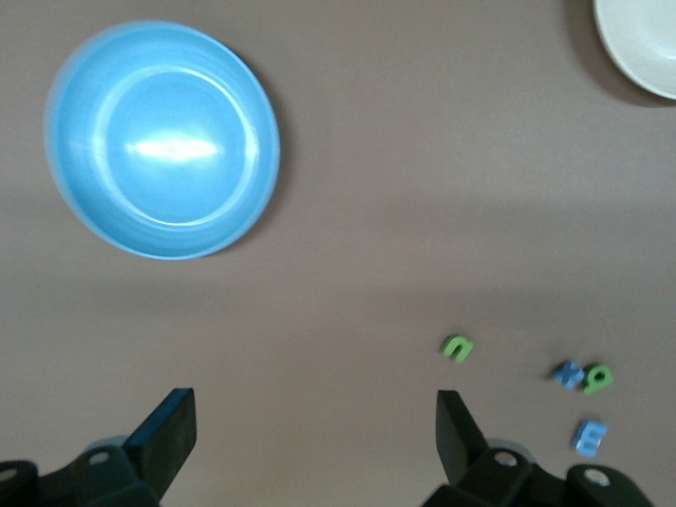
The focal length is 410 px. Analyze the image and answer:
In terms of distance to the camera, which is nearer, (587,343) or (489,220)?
(489,220)

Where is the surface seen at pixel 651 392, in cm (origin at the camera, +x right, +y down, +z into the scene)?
(32.9, 14.3, 43.1)

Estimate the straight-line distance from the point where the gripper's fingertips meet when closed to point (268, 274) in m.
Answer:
0.25

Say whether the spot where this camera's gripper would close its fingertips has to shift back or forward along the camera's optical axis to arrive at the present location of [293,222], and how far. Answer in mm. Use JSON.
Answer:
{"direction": "forward", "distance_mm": 226}

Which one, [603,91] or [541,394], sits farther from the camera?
[541,394]

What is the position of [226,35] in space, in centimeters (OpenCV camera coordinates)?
(-10.1, -19.6, 35.8)

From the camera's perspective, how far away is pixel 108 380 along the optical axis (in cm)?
42.0

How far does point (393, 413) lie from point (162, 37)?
416mm

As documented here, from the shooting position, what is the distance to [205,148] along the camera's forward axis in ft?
1.22

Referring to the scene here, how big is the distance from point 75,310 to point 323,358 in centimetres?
25.3

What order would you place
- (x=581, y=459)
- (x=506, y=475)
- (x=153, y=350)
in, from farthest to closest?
(x=581, y=459), (x=153, y=350), (x=506, y=475)

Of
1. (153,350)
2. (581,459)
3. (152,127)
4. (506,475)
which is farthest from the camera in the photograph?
(581,459)

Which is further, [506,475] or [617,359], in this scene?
[617,359]

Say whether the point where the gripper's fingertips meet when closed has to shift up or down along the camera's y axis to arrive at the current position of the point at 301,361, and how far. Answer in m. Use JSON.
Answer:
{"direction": "down", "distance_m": 0.044}

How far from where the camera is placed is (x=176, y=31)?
338 mm

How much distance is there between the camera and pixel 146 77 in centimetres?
35.8

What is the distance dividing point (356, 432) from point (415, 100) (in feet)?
1.11

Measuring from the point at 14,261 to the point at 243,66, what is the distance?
294mm

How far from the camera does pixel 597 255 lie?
0.40 meters

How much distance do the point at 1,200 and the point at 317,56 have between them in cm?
32.5

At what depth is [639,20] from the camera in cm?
35.2

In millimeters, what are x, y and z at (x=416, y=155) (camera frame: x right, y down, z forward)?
(70, -95, 380)

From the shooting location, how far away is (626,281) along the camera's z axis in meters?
0.41

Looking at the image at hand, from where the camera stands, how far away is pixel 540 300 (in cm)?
40.9

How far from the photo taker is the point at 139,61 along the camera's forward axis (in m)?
0.35

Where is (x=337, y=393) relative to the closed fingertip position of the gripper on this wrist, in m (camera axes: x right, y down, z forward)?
(0.006, 0.079, 0.262)

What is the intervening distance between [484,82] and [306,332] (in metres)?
0.29
